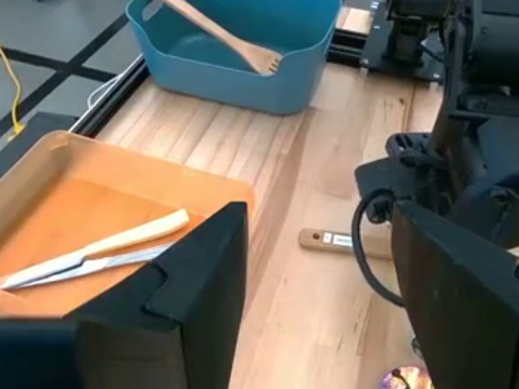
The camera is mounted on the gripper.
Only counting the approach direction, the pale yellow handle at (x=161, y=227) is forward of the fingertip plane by 35 centimeters.
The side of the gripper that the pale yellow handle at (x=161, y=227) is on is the left.
